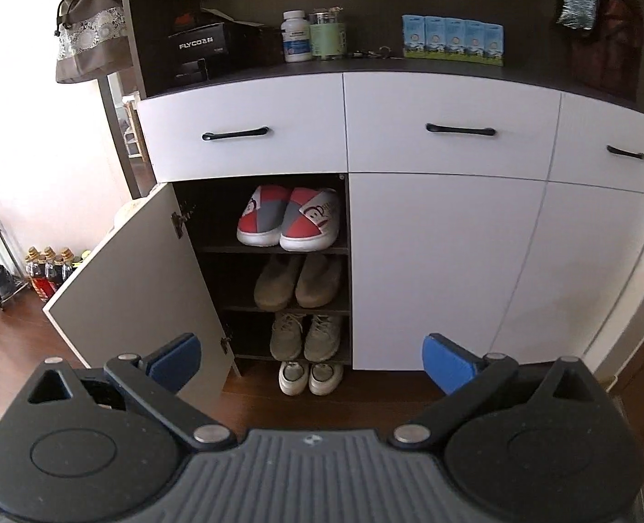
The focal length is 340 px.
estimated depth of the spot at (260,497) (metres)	0.042
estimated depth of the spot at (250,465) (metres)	0.048
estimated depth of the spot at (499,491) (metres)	0.039
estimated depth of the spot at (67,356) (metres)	1.176
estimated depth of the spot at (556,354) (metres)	0.873
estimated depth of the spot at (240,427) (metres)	0.966
